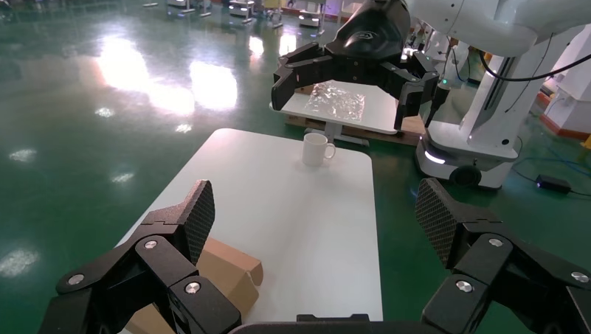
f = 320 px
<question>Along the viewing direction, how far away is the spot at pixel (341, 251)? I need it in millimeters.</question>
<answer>766</answer>
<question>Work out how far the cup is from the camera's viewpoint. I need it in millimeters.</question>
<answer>1047</answer>
